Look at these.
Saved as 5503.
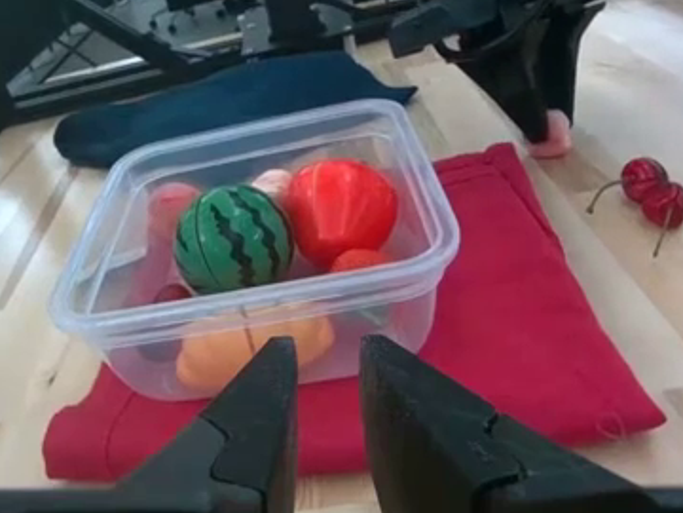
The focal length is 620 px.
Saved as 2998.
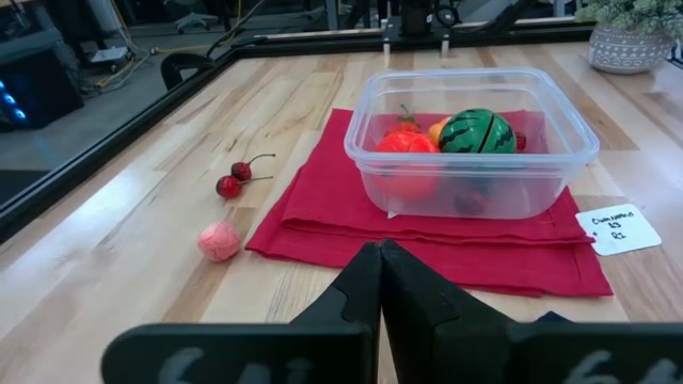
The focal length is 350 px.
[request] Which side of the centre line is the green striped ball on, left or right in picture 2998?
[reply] Right.
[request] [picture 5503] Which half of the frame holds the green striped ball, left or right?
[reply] Left.
